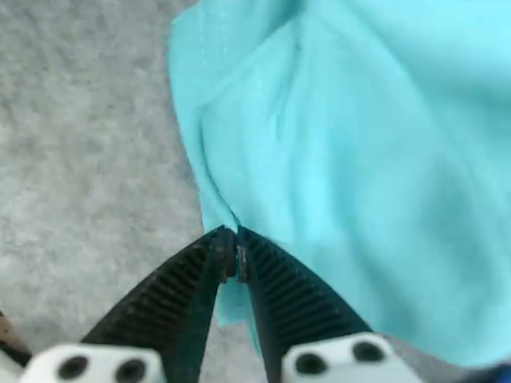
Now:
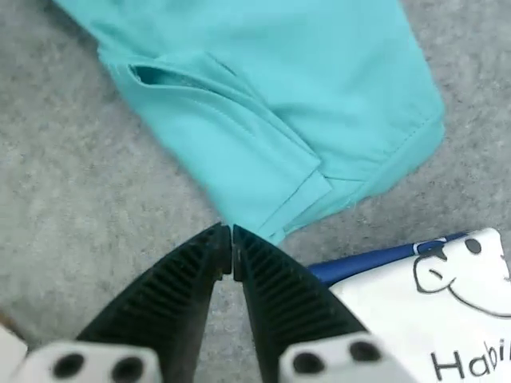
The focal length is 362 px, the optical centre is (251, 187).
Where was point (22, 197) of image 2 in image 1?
[78, 178]
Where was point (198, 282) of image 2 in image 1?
on the gripper
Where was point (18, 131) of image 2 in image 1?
[97, 62]
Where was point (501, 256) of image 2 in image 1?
out of view
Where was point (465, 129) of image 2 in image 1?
out of view
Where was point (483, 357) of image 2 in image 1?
out of view
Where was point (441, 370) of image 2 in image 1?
out of view
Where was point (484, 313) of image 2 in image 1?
out of view
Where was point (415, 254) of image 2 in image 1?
out of view
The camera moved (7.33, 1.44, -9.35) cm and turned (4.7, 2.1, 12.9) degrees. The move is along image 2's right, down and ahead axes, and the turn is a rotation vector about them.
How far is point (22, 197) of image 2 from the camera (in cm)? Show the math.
Match in image 1: (78, 178)
Lens distortion: small
Corrected for the turn = (78, 178) rotated by (-4.7, -2.1, -12.9) degrees = (66, 249)
Disparity in y = 249 − 197 = 52 px
Pixels from centre = 249 − 187 = 62 px
Depth = (focal length × move down − pixels from centre × move ahead) ÷ disparity = (362 × 1.44 − 62 × (-9.35)) ÷ 52 = (521.28 − (-579.7)) ÷ 52 = 1100.98 ÷ 52 = 21.2 cm
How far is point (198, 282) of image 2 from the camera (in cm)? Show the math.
Match in image 1: it moves with the camera, so can't triangulate
Estimated depth ≈ 10.3 cm
